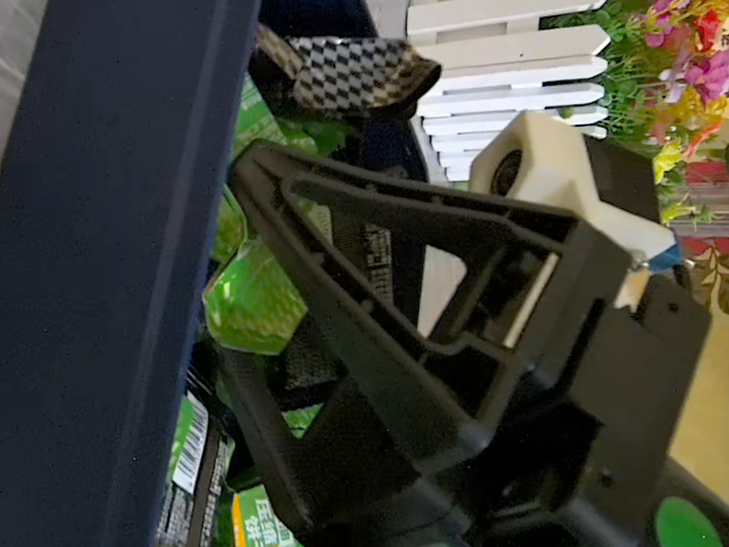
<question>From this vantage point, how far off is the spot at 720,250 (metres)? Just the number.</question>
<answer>0.911</answer>
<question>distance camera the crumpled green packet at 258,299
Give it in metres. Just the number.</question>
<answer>0.217</answer>
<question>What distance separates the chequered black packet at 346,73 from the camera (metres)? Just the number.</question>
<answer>0.212</answer>
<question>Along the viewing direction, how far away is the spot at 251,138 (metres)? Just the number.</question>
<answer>0.195</answer>
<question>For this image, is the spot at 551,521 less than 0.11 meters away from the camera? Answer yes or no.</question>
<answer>no</answer>
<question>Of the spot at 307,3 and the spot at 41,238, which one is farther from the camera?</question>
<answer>spot at 307,3</answer>
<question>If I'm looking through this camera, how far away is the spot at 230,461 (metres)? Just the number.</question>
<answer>0.237</answer>
